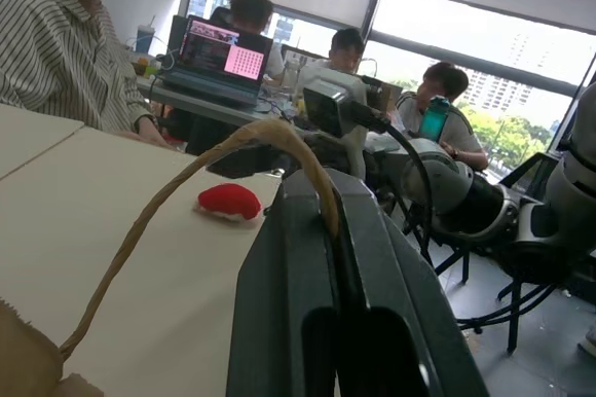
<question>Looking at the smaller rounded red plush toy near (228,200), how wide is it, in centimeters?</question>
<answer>I'd estimate 5 centimeters.</answer>
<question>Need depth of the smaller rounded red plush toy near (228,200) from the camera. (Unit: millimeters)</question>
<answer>Estimated at 530 millimeters.</answer>
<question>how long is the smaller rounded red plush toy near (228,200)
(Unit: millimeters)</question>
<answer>Around 86 millimeters long.</answer>
